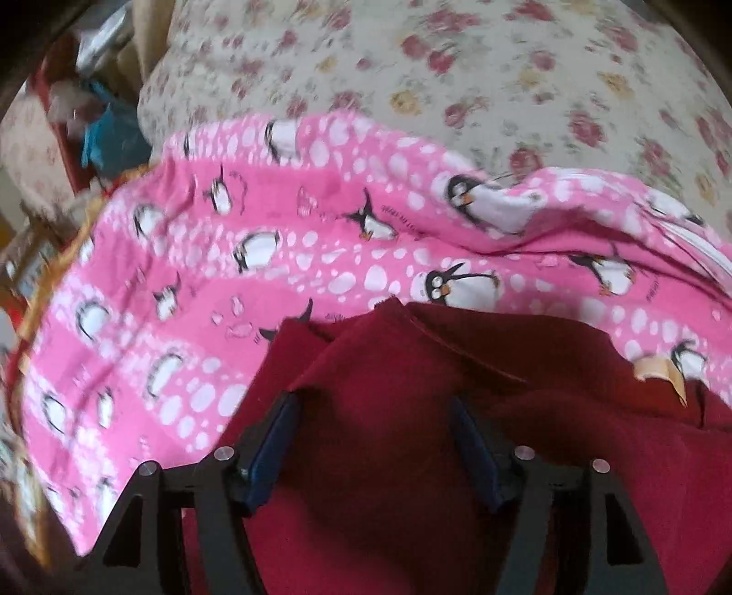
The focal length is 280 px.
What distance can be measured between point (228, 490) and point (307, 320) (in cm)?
13.6

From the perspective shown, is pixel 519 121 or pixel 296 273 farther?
pixel 296 273

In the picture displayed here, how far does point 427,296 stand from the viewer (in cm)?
18.1

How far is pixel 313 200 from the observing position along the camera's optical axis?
0.23 metres

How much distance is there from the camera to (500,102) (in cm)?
13.7

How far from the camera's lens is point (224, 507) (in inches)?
2.05

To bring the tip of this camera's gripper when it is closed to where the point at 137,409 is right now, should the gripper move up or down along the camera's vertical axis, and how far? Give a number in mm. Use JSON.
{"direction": "down", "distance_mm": 35}

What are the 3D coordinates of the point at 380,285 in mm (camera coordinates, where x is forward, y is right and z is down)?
(194, 9, -28)

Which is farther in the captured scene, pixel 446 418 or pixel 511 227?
pixel 511 227

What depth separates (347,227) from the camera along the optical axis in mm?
232

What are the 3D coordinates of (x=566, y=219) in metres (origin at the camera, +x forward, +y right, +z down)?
(0.119, 0.109, -0.058)

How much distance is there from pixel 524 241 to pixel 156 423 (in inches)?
11.20

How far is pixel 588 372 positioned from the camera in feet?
0.35

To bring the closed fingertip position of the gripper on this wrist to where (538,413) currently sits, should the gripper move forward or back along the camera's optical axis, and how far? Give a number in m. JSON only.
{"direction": "back", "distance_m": 0.029}

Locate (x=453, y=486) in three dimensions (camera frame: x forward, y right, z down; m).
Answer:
(0.092, 0.033, 0.062)

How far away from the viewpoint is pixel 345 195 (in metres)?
0.22

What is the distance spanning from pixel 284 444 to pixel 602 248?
0.680 feet

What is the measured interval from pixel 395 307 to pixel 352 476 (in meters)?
0.08

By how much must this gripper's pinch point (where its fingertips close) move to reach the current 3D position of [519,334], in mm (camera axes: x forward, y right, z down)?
(1, 76, -32)

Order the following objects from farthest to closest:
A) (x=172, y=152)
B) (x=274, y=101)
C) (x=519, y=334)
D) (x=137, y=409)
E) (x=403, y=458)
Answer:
(x=172, y=152) → (x=274, y=101) → (x=137, y=409) → (x=519, y=334) → (x=403, y=458)

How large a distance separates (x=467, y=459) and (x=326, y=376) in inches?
2.84

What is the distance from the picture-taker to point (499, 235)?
153mm

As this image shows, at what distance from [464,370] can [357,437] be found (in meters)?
0.06

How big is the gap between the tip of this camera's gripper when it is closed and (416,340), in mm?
37

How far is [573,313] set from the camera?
0.447ft

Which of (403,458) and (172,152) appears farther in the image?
(172,152)

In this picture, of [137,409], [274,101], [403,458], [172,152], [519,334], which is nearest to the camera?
[403,458]
